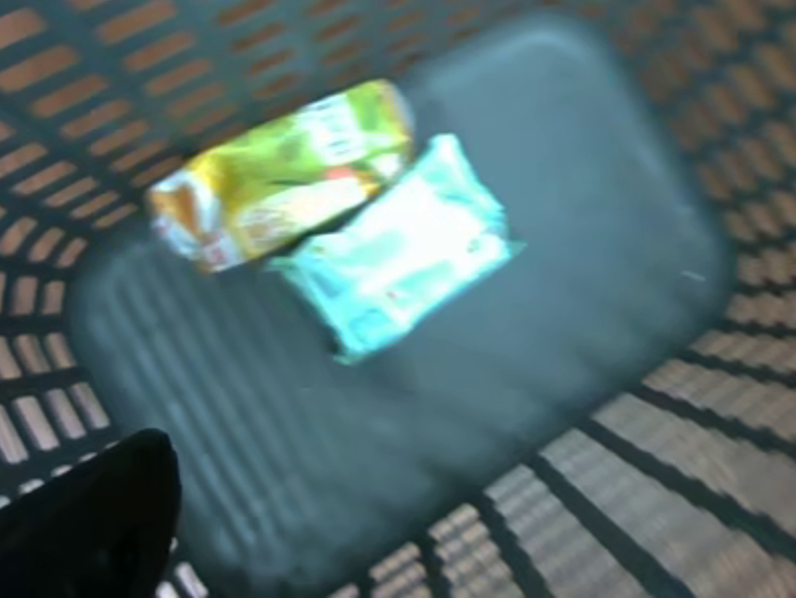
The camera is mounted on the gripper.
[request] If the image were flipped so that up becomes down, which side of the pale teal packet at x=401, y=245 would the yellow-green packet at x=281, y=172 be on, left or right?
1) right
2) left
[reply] 2
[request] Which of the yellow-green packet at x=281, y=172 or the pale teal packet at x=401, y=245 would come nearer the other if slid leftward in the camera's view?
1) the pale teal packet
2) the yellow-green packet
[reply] 1
